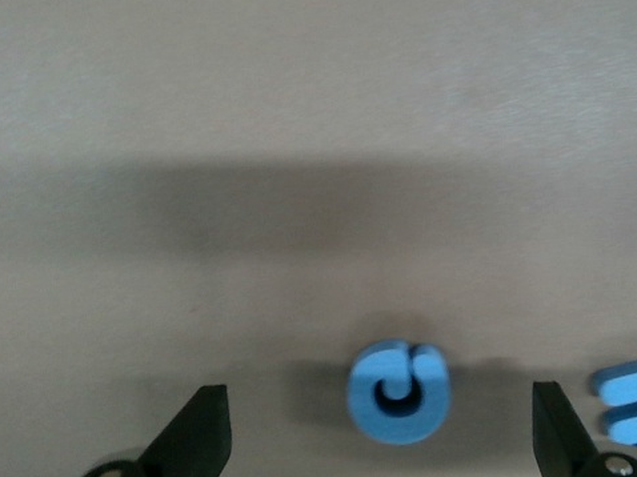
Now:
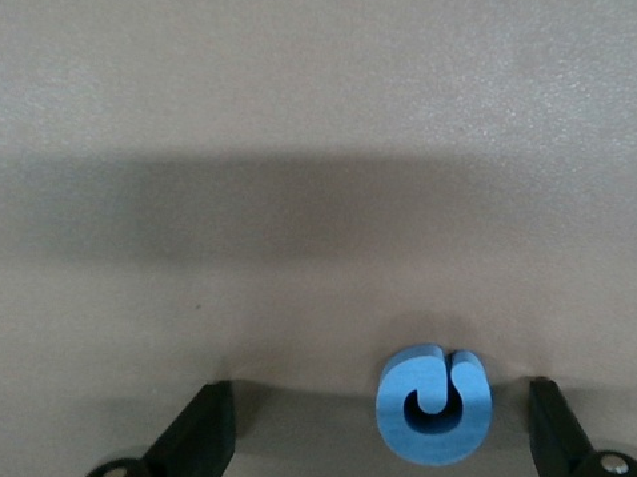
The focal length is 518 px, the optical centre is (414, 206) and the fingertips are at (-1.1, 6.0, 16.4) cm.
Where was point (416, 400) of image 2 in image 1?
[382, 388]
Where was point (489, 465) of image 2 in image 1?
[450, 444]
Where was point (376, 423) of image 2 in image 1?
[349, 408]
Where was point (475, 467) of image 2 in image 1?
[437, 445]
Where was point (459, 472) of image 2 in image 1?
[424, 450]
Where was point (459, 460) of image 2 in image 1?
[421, 439]
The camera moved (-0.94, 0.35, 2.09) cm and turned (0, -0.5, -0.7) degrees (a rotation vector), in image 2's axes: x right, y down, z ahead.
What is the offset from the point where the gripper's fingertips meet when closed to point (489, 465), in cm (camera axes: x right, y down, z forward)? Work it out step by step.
Same point in image 1: (450, 444)
Lens distortion: small
Without the rotation = (450, 444) rotated by (0, 0.5, 0.7) degrees = (452, 445)
Parallax in x = 452 - 489 = -37 px
Pixels from centre = 452 - 414 = 38 px
Depth = (focal length * move right - pixels from centre * move ahead) / parallax = (518 * (-0.94) - 38 * 2.09) / (-37) = (-486.92 - 79.42) / (-37) = -566.34 / (-37) = 15.3 cm
Right of the camera ~ 2.2 cm
Down from the camera ~ 7.8 cm
From the fingertips = (right, down, depth) - fingertips = (2.2, 7.8, 15.3) - (-1.1, 6.0, 16.4) = (3.3, 1.8, -1.1) cm
Would the fingertips close on that exact spot? maybe
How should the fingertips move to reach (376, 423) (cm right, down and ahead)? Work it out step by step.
Same point in image 1: (349, 408)
Lens distortion: small
Without the rotation = (349, 408) rotated by (0, 0.5, 0.7) degrees = (351, 407)
Parallax in x = 351 - 376 = -25 px
Pixels from centre = 351 - 414 = -63 px
Depth = (focal length * move right - pixels from centre * move ahead) / parallax = (518 * (-0.94) - (-63) * 2.09) / (-25) = (-486.92 - (-131.67)) / (-25) = -355.25 / (-25) = 14.2 cm
Right of the camera = (x - centre x) * depth / focal length = (376 - 414) * 14.2 / 518 = -1.0 cm
Down from the camera = (y - centre y) * depth / focal length = (423 - 206) * 14.2 / 518 = 5.9 cm
From the fingertips = (right, down, depth) - fingertips = (-1.0, 5.9, 14.2) - (-1.1, 6.0, 16.4) = (0.1, -0.1, -2.2) cm
Would the fingertips close on that exact spot? yes
